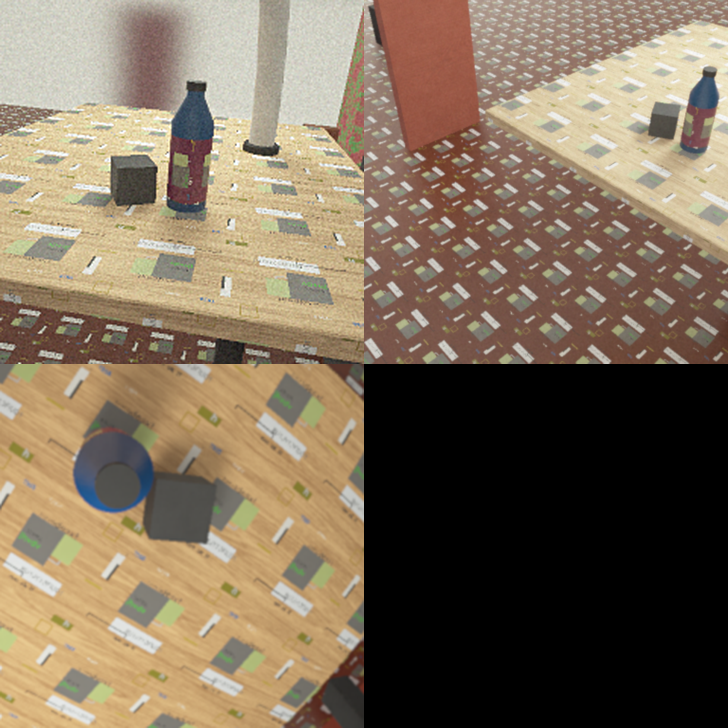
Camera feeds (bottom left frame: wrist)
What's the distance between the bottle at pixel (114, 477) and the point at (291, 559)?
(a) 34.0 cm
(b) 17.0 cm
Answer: (a) 34.0 cm
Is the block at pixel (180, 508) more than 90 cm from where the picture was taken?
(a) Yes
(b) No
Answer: (b) No
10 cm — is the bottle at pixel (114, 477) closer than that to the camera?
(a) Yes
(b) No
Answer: (b) No
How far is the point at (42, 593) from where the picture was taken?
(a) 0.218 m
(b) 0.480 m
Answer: (b) 0.480 m
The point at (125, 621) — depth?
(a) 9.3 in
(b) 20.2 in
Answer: (b) 20.2 in
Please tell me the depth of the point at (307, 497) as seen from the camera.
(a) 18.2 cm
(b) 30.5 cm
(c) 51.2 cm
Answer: (c) 51.2 cm
